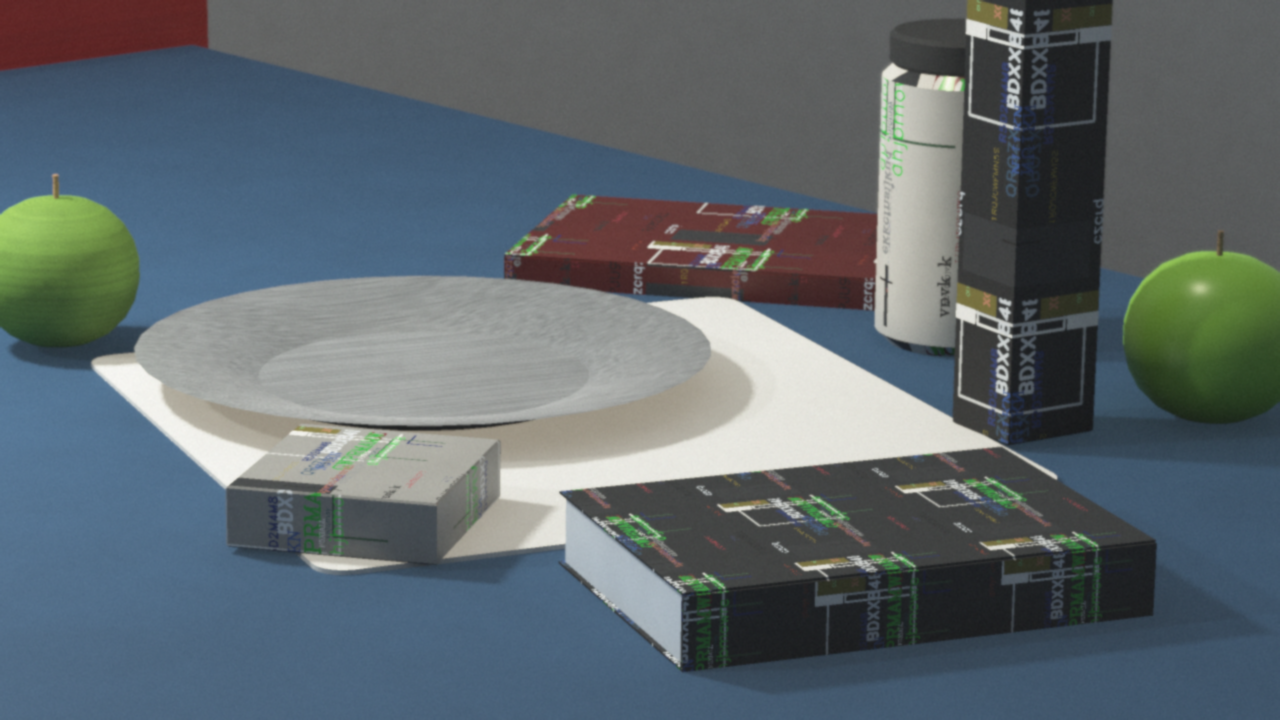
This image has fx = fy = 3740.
Where along the depth axis is the plate at 423,351, counting from the camera? Answer: 5.3 feet
depth from camera for the book at 853,557 Answer: 4.2 feet
Could you estimate how far the box at 364,494 is from the camera? Answer: 4.4 feet
Less than 21 feet from the camera: is that where point 1203,207 is? (yes/no) Answer: Yes
Find the depth of point 711,518. Answer: 4.3 feet
How far are point 1203,207 and the box at 364,494 from each other? Answer: 12.9 feet
